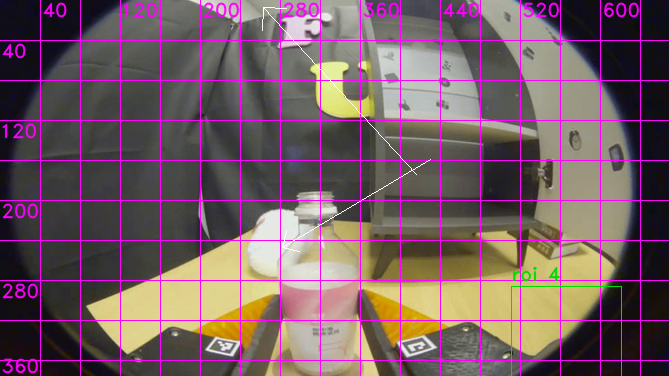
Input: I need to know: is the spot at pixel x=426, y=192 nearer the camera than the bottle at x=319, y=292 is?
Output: No.
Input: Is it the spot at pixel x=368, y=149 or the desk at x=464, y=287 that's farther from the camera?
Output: The spot at pixel x=368, y=149.
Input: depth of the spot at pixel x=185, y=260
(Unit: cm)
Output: Roughly 72.7cm.
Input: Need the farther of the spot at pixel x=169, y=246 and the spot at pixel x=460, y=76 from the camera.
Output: The spot at pixel x=169, y=246.
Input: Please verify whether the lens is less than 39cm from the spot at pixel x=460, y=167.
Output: No.
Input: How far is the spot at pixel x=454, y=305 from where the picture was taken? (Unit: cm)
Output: Roughly 26.8cm.
